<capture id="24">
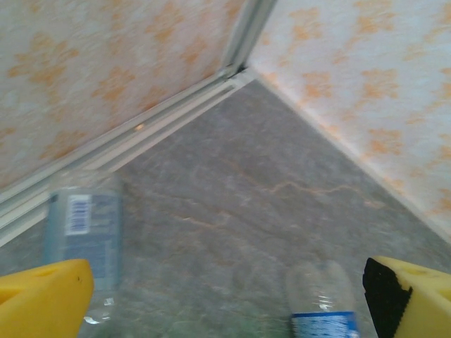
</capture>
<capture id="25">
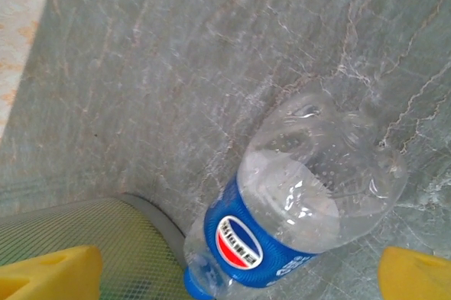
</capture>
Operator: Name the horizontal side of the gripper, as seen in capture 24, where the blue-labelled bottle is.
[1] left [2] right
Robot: [2] right
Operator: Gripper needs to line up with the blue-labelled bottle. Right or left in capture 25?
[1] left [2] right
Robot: [2] right
